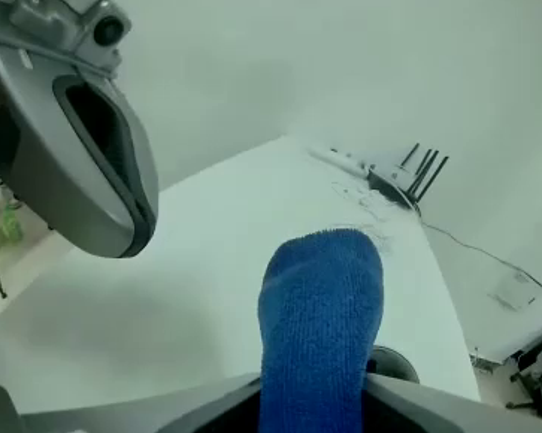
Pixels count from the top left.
Checking: how far is the cloth near [315, 350] from my camera right now? Tell me briefly.
=> About 0.074 m from the camera.
how about pixel [130, 306], is it farther than 0.44 m from the camera
Yes or no?
=> no
What is the distance between the camera and pixel [494, 341]? Answer in a sentence.
=> It's 0.825 m away.
what is distance of pixel [265, 250] to the camera
Tell me briefly.
=> About 0.343 m.
Which one is more distant from the lens: pixel [229, 339] or pixel [451, 147]? Answer in a sentence.
=> Pixel [451, 147] sits farther back.
Range to pixel [123, 153]? Tell me briefly.
=> About 0.108 m.
Give me the range from the camera to pixel [294, 424]. Tell me briefly.
=> 0.059 m.
